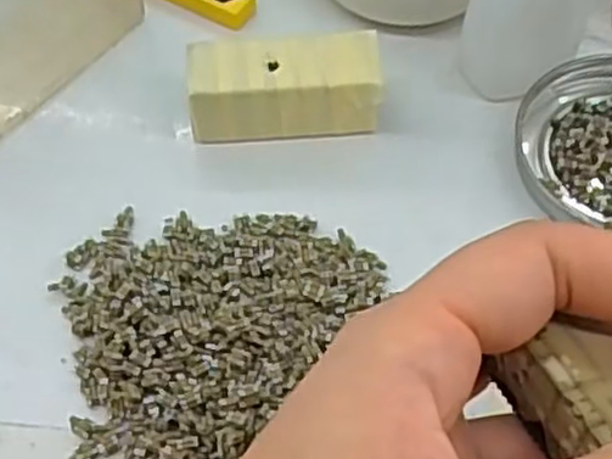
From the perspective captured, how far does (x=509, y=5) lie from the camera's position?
292 mm

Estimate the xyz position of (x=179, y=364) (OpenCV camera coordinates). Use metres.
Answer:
(-0.037, 0.040, 0.253)

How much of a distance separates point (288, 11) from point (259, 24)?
13 millimetres

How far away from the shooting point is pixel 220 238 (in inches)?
11.14

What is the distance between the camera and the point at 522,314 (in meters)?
0.162

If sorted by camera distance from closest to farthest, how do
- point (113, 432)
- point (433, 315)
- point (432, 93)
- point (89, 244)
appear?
point (433, 315) < point (113, 432) < point (89, 244) < point (432, 93)

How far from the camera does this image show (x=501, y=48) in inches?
11.85

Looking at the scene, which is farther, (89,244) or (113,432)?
(89,244)

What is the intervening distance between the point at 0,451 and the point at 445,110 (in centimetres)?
18.7

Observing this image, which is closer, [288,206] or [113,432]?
[113,432]

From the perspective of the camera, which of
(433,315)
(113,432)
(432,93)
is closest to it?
(433,315)

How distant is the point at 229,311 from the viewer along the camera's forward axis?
0.266 metres

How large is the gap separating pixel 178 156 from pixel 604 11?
0.174m

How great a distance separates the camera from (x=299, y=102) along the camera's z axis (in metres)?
0.293

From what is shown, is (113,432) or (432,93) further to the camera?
(432,93)

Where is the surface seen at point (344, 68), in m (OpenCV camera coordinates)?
(0.013, -0.053, 0.294)

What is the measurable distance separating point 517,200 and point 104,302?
0.142m

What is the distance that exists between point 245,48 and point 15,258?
0.341 ft

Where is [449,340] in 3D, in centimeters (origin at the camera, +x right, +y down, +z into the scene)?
(2.6, 2.0, 15.4)

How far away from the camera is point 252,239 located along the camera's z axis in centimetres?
28.2

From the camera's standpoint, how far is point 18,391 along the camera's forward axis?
0.256m

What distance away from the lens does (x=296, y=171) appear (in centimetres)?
30.6
